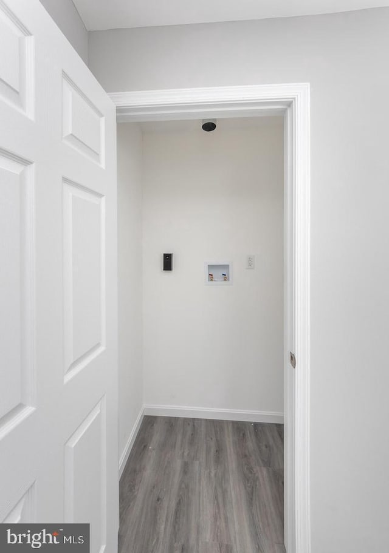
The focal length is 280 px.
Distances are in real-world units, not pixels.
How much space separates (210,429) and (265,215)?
1.83m

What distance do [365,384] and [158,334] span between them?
1.67 metres

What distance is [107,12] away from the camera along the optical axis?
1.19m

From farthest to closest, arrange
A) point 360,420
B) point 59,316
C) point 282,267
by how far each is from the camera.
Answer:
point 282,267
point 360,420
point 59,316

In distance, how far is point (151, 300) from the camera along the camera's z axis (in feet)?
8.24

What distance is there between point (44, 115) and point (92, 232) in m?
0.38

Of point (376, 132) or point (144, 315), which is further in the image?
point (144, 315)

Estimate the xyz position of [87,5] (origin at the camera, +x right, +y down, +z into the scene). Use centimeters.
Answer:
(-43, -110, 116)

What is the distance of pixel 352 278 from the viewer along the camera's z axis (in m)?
1.21

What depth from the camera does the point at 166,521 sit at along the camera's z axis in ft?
4.95

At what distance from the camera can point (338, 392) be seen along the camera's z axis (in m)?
1.23

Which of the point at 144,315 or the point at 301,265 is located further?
the point at 144,315

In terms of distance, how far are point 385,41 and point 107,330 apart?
1.63m

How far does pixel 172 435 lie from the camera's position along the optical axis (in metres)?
2.24

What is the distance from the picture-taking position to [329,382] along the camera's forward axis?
4.04 ft

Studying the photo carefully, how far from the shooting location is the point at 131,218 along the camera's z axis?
2113mm

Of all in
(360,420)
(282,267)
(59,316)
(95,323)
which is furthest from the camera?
(282,267)

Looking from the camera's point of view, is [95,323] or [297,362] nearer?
[95,323]

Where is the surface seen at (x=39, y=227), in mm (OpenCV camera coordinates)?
(-384, -122, 703)

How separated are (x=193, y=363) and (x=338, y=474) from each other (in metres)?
1.43

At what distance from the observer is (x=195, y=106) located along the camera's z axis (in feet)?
4.13

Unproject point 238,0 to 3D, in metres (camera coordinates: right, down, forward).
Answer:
(0.17, -1.10, 1.13)

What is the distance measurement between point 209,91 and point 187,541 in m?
2.11
